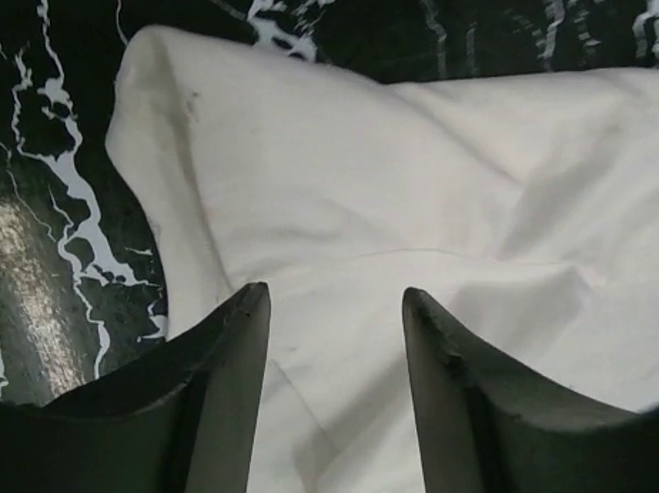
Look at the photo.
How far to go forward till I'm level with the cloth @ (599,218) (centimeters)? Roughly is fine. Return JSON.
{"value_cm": 13}

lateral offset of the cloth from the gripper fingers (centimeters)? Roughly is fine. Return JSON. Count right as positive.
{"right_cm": 15}

